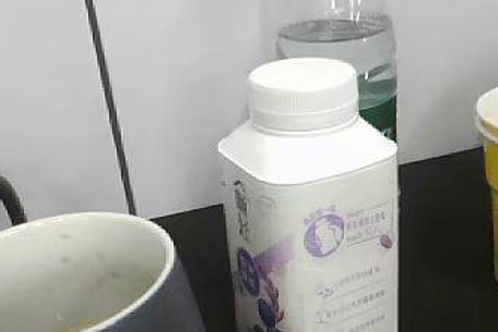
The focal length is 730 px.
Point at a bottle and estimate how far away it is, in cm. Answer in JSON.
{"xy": [311, 184], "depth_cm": 24.7}
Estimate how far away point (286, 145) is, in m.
0.254
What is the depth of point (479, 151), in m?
0.481
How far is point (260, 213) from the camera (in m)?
0.256
